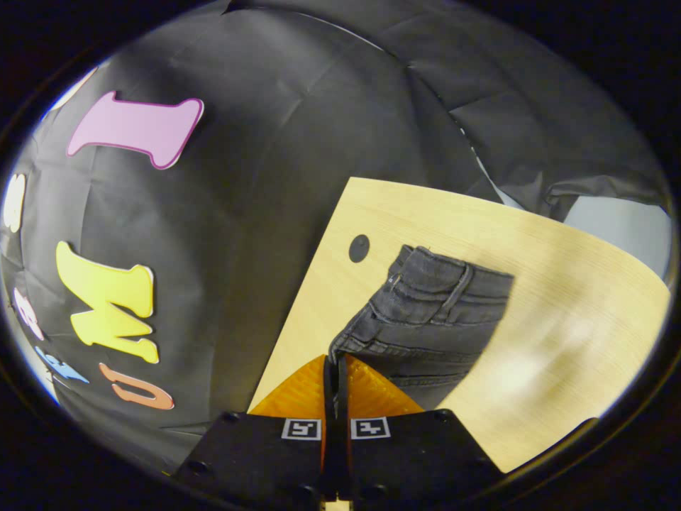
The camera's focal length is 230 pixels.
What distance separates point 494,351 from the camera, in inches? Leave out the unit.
6.9
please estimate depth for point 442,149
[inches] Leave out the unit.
22.3
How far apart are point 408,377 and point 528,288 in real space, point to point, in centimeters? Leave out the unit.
15.6
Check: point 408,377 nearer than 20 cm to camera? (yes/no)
yes
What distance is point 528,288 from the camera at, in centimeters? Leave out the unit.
17.1
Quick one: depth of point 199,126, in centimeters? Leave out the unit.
29.2
